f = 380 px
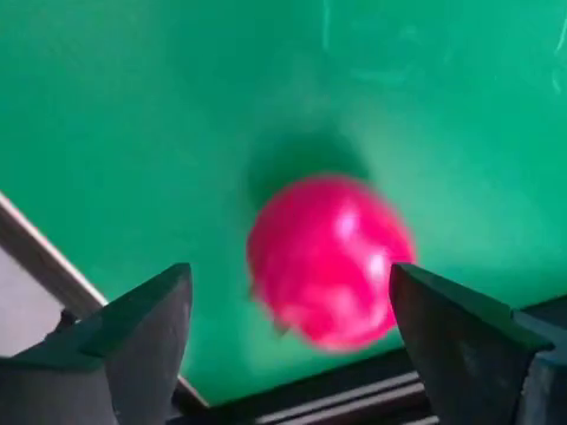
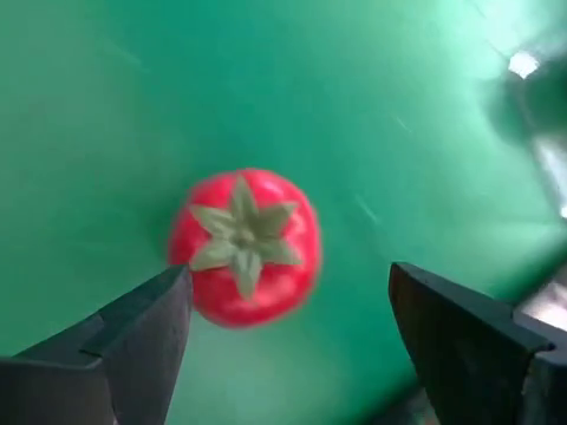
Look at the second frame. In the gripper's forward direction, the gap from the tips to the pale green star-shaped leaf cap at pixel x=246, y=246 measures 29 millimetres.
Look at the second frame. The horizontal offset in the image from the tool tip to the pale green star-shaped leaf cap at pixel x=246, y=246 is 17 millimetres to the left.
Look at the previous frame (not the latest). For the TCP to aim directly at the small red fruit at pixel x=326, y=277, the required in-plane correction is 13 millimetres to the right and 18 millimetres down.
